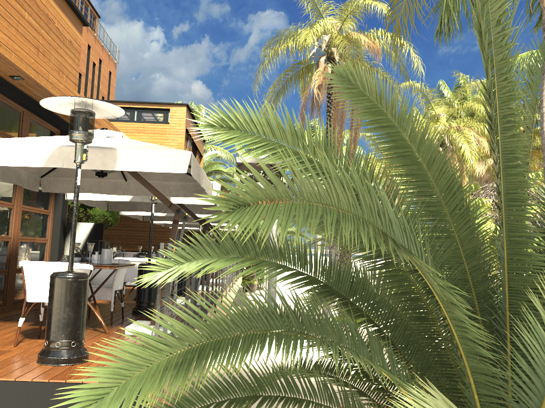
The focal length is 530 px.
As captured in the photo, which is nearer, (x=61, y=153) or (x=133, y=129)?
(x=61, y=153)

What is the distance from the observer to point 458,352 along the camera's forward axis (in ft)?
11.3

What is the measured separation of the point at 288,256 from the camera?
387 centimetres

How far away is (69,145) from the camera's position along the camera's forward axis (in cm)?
503

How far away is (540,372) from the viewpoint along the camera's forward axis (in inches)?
105

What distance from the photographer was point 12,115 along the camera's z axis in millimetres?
7143

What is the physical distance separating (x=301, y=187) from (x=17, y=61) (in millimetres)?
5181

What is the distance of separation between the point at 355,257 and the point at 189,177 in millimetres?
3528

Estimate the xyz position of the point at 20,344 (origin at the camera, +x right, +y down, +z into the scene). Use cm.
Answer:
(-238, 132, 500)

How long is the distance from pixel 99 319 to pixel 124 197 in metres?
2.88

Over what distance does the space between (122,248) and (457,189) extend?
19246mm

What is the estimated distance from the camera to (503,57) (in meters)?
2.57

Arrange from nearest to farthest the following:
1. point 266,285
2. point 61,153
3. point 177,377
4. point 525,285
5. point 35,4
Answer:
point 177,377 < point 525,285 < point 61,153 < point 35,4 < point 266,285

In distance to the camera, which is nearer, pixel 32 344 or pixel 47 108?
pixel 47 108

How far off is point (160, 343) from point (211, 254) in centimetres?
145

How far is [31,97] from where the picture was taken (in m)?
7.35

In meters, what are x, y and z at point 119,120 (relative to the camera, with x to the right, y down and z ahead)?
(-6.51, -3.55, 22.50)

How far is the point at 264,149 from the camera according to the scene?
339 cm

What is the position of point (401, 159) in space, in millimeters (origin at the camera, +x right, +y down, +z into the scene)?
(973, -340, 4015)

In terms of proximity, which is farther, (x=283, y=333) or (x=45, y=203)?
(x=45, y=203)

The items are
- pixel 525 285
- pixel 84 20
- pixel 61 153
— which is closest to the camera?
pixel 525 285

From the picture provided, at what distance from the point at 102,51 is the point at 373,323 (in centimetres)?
3772

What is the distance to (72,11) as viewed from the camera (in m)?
8.70
